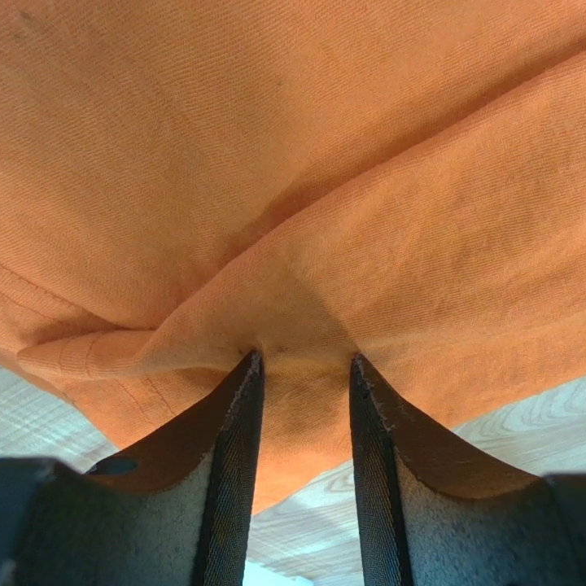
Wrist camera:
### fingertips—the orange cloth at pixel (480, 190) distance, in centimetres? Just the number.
6.7

